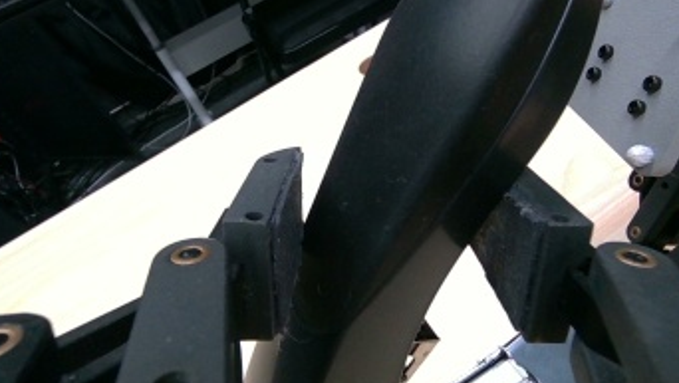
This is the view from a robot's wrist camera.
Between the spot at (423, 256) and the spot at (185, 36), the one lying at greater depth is the spot at (185, 36).
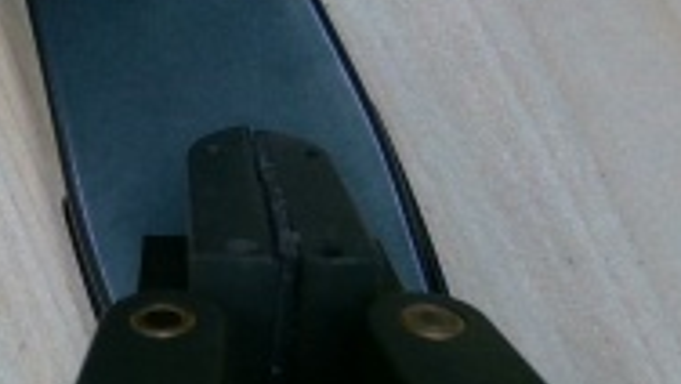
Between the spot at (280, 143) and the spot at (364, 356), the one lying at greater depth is the spot at (280, 143).
